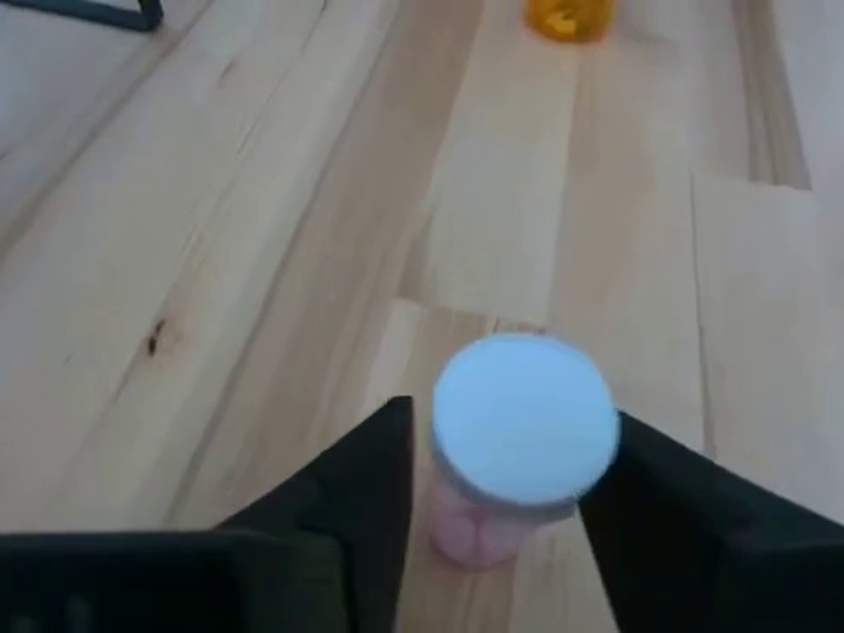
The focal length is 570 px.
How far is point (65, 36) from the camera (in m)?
0.22
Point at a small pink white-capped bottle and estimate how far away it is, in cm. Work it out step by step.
Pixel: (524, 414)
Opposite edges: (432, 450), (613, 453)
Apparent size = √((613 − 432)² + (453 − 450)²) = 181 px
Physical size ≈ 2.4 cm
Depth = focal length × physical size / apparent size = 570 × 2.4 / 181 = 7.6 cm
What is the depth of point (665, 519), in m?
0.07
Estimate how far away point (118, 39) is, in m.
0.22
